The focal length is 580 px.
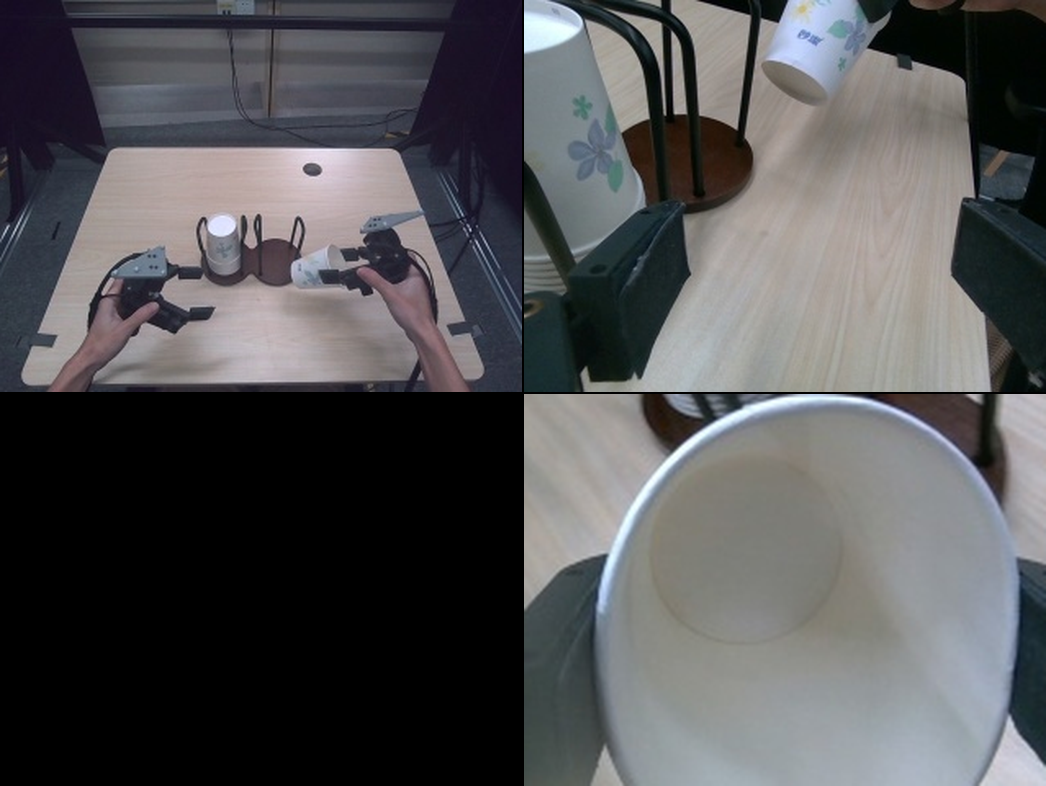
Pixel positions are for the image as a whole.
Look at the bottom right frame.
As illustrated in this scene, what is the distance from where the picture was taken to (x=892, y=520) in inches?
4.44

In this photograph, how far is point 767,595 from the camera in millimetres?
157

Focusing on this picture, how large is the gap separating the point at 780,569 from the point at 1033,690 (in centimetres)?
7.8

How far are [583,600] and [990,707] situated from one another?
0.210ft

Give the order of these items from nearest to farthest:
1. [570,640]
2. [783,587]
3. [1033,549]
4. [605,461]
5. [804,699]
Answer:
1. [570,640]
2. [804,699]
3. [783,587]
4. [1033,549]
5. [605,461]

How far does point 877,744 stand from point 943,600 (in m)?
0.029

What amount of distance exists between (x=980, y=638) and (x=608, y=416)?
0.920 ft

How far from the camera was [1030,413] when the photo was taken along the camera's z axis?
247 mm

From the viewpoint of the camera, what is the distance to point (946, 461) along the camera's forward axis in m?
0.083

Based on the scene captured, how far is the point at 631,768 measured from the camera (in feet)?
0.262

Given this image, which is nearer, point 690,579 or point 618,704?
point 618,704

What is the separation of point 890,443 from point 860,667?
5.8 cm

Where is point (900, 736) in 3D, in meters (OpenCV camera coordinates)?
(0.020, 0.026, 0.105)

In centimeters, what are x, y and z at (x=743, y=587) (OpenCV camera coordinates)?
(-1.1, -0.1, 15.5)

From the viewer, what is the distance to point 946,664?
0.343 ft

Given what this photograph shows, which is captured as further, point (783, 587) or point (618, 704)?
point (783, 587)

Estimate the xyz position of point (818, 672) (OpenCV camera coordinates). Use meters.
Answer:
(0.008, 0.019, 0.139)

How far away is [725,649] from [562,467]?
0.205 m

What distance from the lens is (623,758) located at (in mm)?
79

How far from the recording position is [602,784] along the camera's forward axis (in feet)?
0.722

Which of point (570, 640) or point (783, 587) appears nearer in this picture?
point (570, 640)

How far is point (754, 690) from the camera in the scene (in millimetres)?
133

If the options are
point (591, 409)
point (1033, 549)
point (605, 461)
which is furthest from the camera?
point (591, 409)
